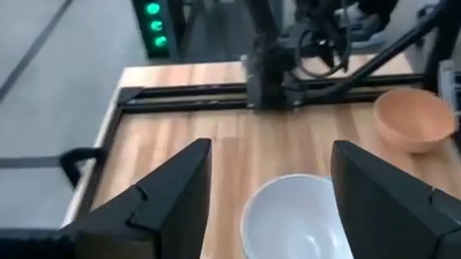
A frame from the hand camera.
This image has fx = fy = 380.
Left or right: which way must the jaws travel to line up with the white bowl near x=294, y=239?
right

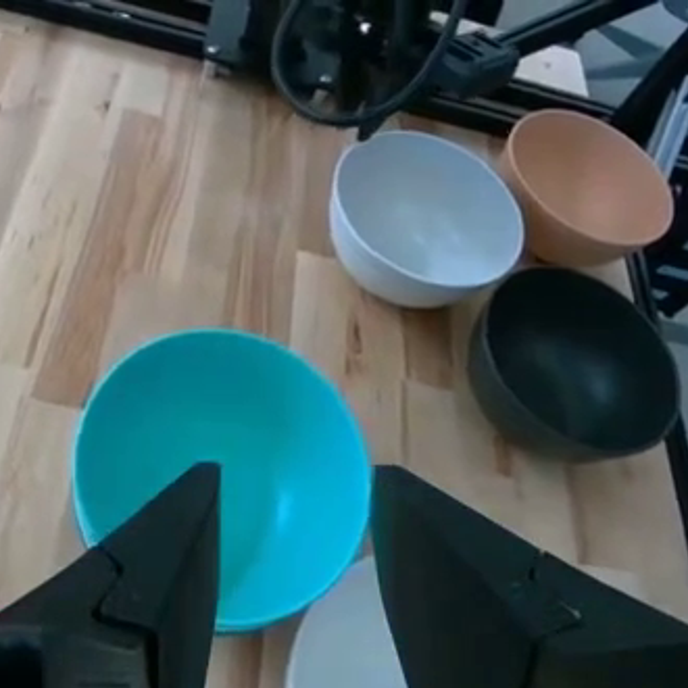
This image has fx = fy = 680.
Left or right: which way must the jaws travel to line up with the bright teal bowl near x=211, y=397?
left

